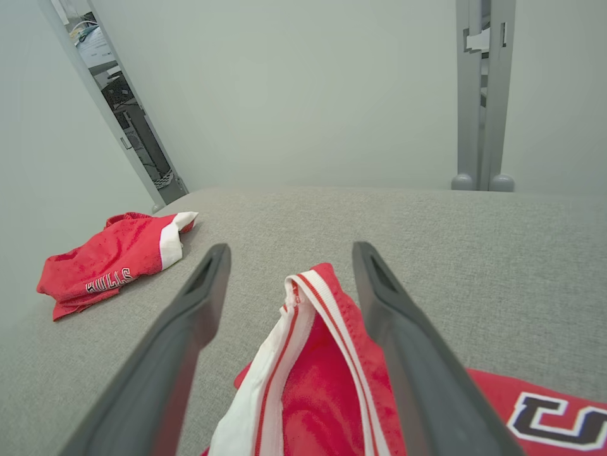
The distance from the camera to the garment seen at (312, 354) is 193 millimeters.
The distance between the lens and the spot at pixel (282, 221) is 413 millimeters.
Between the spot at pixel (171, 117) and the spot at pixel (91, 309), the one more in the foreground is the spot at pixel (91, 309).
